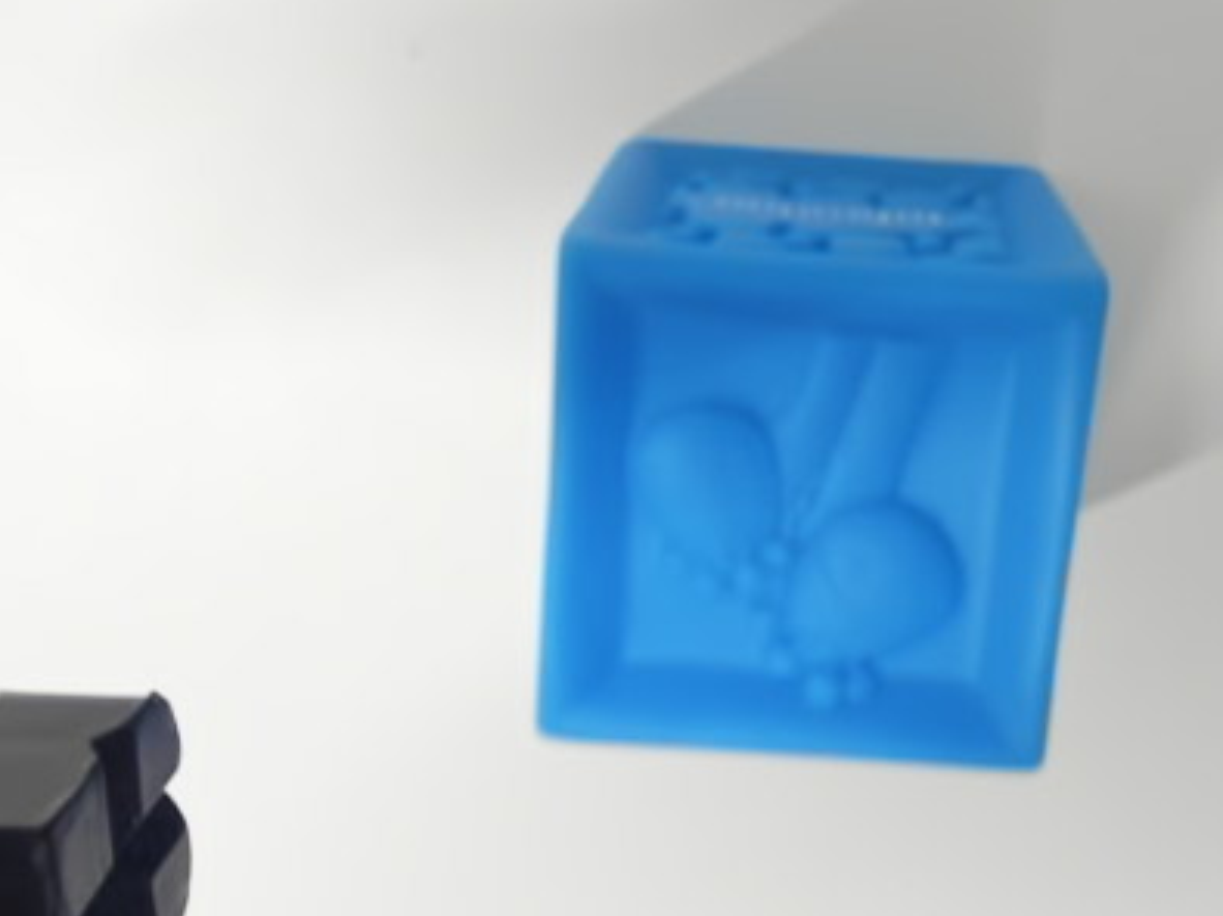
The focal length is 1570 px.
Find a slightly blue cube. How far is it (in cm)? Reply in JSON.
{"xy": [830, 355], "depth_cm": 15.4}
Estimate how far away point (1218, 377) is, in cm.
20.3
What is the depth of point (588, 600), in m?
0.161
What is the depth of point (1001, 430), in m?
0.156
